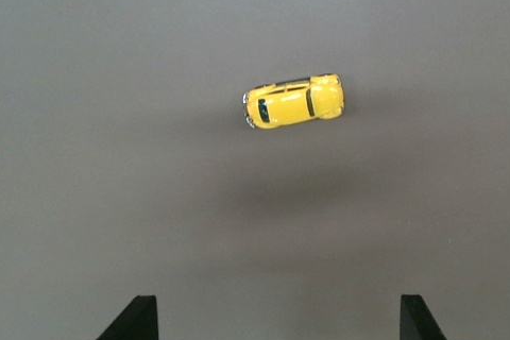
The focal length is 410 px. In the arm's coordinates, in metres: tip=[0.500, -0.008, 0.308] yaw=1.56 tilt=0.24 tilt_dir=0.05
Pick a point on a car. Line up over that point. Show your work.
Car: at (293, 102)
Going straight down, the gripper lands at: (291, 117)
Gap right in the image: about 0.003 m
Gap up in the image: about 0.017 m
Image right, in the arm's axes = (cos(yaw), sin(yaw)) = (cos(1.56), sin(1.56)) = (0.011, 1.000)
Image up, in the arm's axes = (-sin(yaw), cos(yaw)) = (-1.000, 0.011)
Move = gap right * image right + gap up * image up = 0.003 * (0.011, 1.000) + 0.017 * (-1.000, 0.011) = (-0.017, 0.003) m
New position = tip + move = (0.500, -0.008) + (-0.017, 0.003) = (0.483, -0.005) m
Distance to move = sqrt((-0.017)^2 + 0.003^2) = 0.017 m
Lined up already (within 0.02 m)? 0.017 < 0.02, so yes
